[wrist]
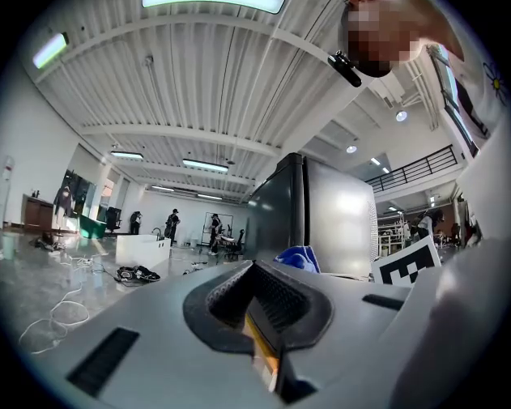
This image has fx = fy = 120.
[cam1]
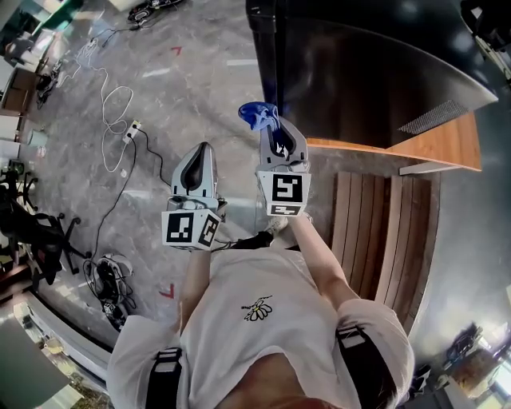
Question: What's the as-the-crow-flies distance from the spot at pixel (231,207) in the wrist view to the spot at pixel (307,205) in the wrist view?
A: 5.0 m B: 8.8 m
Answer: A

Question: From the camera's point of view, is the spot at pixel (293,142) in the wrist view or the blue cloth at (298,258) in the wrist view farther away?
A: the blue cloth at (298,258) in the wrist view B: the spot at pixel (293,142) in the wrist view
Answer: B

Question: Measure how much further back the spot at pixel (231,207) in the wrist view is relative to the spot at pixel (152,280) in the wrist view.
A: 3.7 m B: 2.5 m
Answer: A

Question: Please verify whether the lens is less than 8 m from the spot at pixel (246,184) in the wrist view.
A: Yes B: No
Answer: A

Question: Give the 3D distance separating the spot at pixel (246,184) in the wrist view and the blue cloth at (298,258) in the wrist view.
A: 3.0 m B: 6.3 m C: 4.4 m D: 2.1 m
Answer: C

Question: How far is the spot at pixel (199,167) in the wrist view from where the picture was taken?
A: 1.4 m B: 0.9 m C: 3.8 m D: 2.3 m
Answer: C

